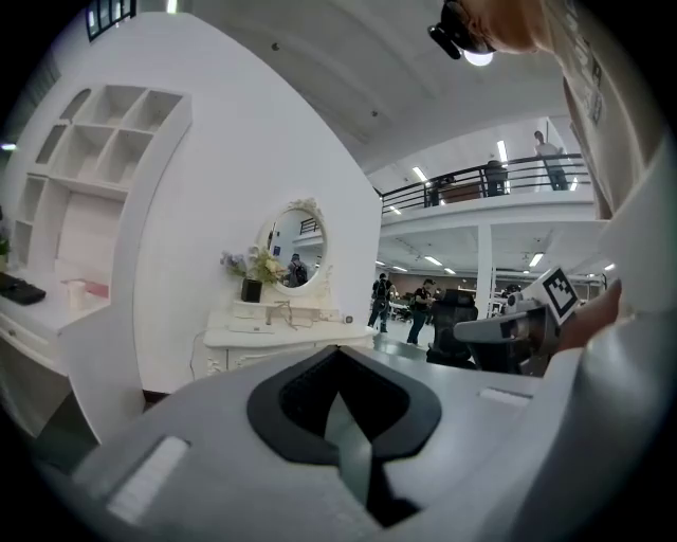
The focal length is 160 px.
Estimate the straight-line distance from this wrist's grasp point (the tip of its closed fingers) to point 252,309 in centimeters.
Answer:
87.3

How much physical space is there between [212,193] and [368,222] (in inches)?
54.08

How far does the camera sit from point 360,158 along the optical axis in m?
4.65

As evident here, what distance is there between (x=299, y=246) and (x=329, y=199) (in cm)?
48.8

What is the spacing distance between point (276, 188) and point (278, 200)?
8.8 centimetres

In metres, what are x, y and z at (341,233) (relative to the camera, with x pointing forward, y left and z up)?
(1.369, -0.024, 0.308)

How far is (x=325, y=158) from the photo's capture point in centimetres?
126.0

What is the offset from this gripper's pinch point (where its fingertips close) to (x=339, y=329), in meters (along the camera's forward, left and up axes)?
(0.853, 0.004, -0.330)

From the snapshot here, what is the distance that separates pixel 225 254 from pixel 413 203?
13.664ft

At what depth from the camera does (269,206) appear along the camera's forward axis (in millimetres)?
995

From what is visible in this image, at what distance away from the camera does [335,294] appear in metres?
1.34

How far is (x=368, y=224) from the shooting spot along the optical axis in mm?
1614

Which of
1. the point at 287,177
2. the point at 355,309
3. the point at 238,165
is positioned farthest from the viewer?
the point at 355,309

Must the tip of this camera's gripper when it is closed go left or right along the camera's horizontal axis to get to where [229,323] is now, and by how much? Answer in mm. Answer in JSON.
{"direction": "left", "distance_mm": 543}

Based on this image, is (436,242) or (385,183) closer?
(436,242)

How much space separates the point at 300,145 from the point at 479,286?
3092 mm

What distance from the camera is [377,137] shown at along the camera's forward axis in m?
3.85

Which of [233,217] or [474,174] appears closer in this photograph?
[233,217]

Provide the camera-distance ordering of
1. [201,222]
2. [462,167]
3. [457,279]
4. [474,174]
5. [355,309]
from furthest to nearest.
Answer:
[457,279] → [462,167] → [474,174] → [355,309] → [201,222]

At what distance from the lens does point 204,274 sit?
773 millimetres

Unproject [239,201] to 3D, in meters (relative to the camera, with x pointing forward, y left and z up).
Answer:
(0.878, 0.628, 0.427)

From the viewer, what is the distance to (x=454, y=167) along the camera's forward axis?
3.94 metres

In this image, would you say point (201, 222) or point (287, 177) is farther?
point (287, 177)

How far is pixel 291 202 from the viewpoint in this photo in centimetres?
103.9

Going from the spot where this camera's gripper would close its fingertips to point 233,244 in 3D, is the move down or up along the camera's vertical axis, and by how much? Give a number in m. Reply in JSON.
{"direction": "up", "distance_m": 0.205}

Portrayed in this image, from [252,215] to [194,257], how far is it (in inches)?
17.30

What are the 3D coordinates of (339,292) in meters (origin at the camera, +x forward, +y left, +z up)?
(1.355, -0.005, -0.206)
